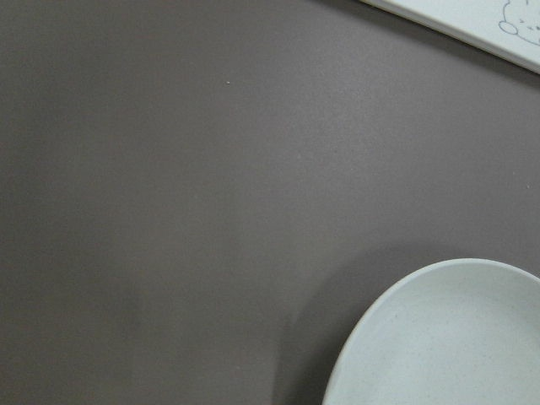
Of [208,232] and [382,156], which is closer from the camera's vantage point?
[208,232]

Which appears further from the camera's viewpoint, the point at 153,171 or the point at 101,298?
the point at 153,171

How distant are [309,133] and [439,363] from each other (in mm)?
155

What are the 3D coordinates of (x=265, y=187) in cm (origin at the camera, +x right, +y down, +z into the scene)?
(-0.3, -1.0, 22.9)

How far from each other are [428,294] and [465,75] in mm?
175

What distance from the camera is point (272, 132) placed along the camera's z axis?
9.48 inches

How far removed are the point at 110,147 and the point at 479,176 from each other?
240 mm

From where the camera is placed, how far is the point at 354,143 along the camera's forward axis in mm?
254

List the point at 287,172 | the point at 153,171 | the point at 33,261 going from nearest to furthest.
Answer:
the point at 33,261, the point at 153,171, the point at 287,172

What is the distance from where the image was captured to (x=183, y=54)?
24.0cm

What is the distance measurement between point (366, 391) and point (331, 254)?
2.90 inches

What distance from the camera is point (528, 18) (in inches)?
12.92

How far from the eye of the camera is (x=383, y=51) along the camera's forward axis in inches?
11.09

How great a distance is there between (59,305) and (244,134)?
0.436 ft

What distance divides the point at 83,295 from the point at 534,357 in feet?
0.85

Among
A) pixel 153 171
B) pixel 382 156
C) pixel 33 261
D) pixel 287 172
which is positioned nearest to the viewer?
pixel 33 261

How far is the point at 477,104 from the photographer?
0.29m

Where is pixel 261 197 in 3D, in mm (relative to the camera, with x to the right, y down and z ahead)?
(-5, -5, 227)

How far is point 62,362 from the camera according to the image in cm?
17.9

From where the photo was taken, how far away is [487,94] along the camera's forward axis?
296 mm

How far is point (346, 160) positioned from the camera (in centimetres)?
24.8

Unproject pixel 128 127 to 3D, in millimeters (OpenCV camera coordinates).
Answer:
(-79, -43, 218)
